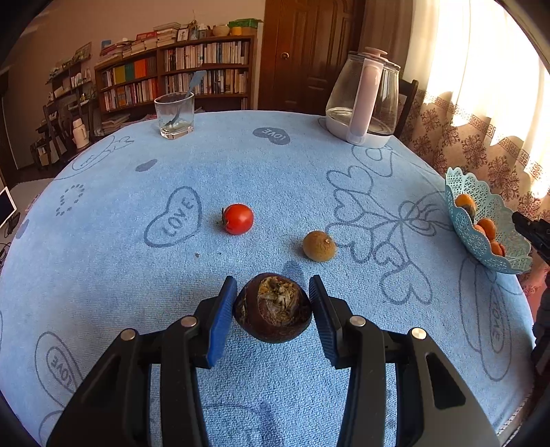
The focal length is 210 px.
> How wide is the red tomato-like fruit at (237, 218) where the fingers would close on it in metres? Tell me briefly.
Around 0.027 m across.
> How far into the scene is the bookshelf at (127, 92), counting from the camera in metres? Tell me briefly.
The bookshelf at (127, 92) sits about 1.378 m away.
> Which is nearer to us in this shot, the dark brown fruit at (272, 308) or the kettle at (361, 106)? Tell me briefly.
Looks like the dark brown fruit.
